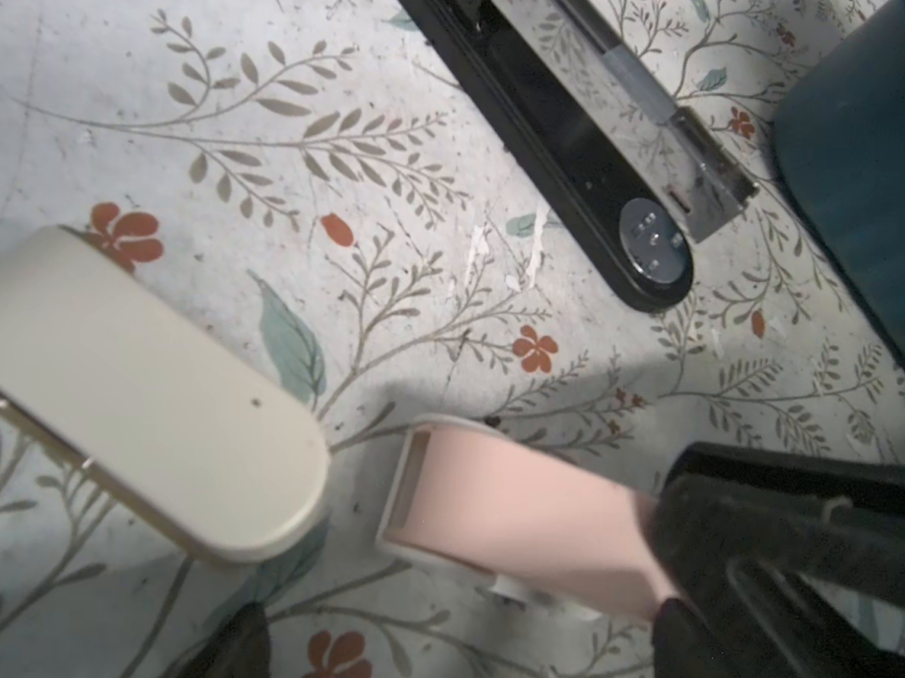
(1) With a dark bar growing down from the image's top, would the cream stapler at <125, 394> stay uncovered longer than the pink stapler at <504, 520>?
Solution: No
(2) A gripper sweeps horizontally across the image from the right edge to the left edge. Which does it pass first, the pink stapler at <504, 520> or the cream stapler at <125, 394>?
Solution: The pink stapler
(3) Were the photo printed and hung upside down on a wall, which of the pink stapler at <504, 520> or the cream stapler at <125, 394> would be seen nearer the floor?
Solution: The cream stapler
